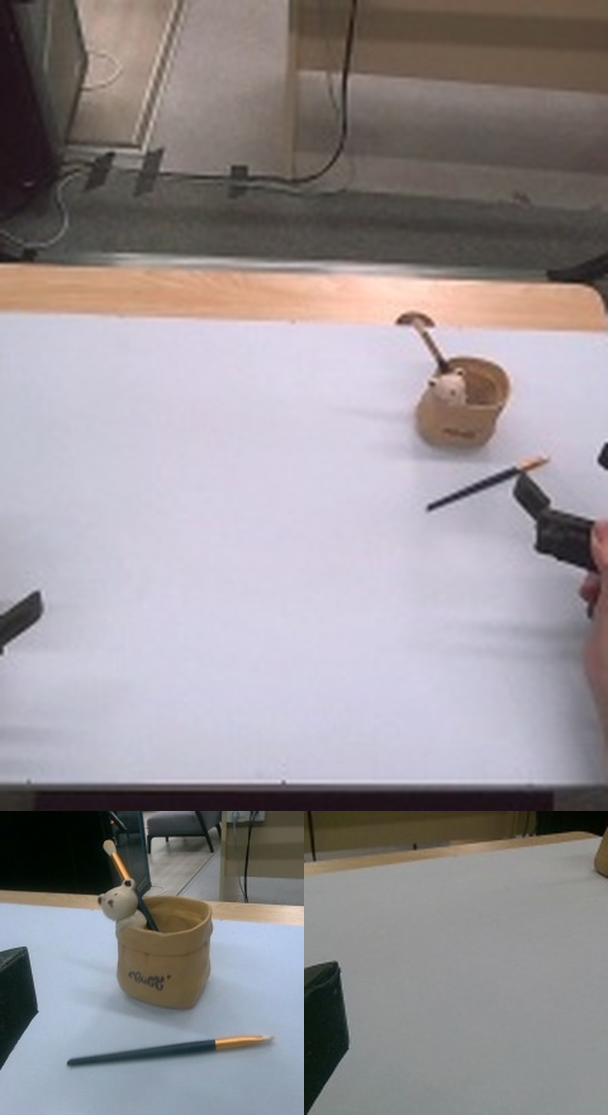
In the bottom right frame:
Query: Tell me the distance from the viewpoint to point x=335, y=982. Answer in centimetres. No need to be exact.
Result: 9 centimetres.
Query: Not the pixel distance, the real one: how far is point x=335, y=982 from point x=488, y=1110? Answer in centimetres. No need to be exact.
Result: 11 centimetres.
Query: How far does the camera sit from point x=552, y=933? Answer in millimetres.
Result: 324 millimetres.
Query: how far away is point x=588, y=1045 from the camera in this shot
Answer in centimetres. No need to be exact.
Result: 21 centimetres.
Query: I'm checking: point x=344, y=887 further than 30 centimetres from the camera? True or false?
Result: True.
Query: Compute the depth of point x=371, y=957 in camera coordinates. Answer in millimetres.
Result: 276 millimetres.
